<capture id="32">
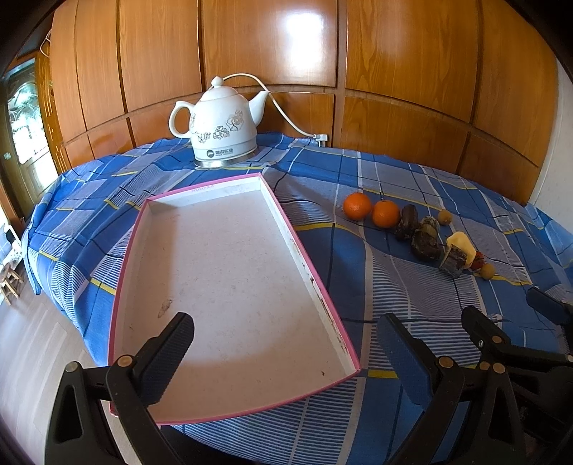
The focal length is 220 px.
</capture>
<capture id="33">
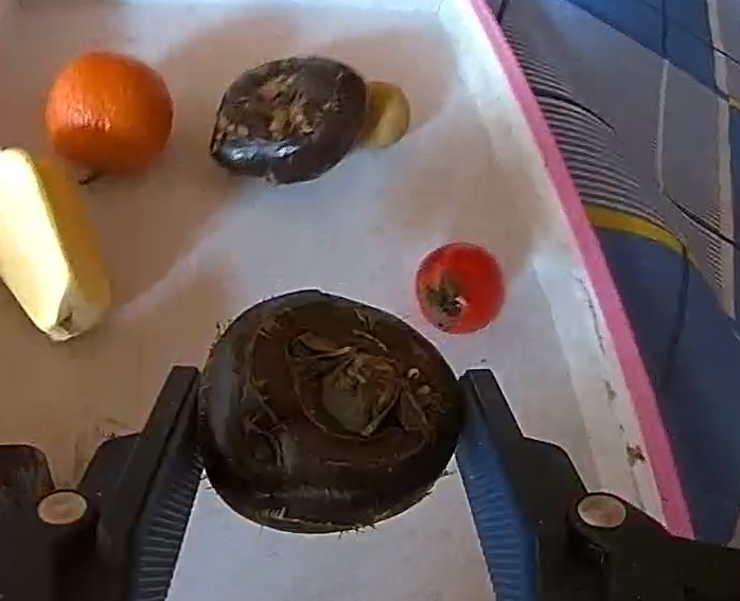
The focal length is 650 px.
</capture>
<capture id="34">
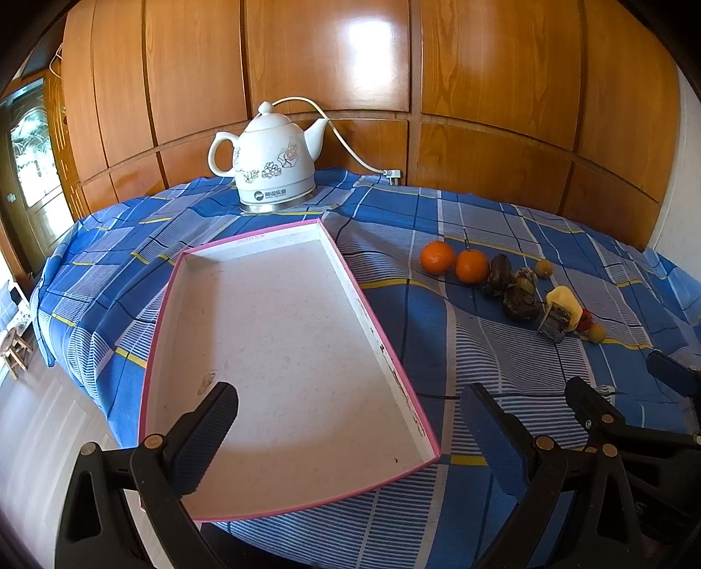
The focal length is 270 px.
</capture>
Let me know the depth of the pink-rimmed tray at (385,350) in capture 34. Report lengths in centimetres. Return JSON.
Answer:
{"estimate_cm": 18.5}
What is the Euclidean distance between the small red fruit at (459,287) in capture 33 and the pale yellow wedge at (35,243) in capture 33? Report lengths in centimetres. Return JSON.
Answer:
{"estimate_cm": 11.0}
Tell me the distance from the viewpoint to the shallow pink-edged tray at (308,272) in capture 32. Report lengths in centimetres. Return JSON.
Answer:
{"estimate_cm": 19.6}
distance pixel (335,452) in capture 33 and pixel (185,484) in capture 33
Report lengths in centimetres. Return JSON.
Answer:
{"estimate_cm": 2.4}
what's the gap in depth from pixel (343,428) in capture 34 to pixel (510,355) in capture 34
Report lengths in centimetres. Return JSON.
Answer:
{"estimate_cm": 3.9}
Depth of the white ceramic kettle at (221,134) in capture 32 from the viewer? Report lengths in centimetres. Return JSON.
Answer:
{"estimate_cm": 38.2}
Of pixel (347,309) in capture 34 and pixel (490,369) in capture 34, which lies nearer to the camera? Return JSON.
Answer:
{"estimate": "pixel (490,369) in capture 34"}
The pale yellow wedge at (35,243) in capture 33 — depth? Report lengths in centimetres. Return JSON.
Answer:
{"estimate_cm": 14.1}
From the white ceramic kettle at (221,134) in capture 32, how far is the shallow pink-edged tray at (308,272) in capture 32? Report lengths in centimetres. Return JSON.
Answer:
{"estimate_cm": 34.3}
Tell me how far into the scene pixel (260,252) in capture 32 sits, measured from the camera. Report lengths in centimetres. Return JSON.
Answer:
{"estimate_cm": 24.1}
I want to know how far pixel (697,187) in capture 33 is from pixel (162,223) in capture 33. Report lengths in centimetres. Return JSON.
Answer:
{"estimate_cm": 22.8}
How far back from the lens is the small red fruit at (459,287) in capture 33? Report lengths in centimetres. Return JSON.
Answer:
{"estimate_cm": 17.6}
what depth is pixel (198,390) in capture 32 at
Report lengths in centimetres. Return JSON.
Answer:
{"estimate_cm": 13.5}
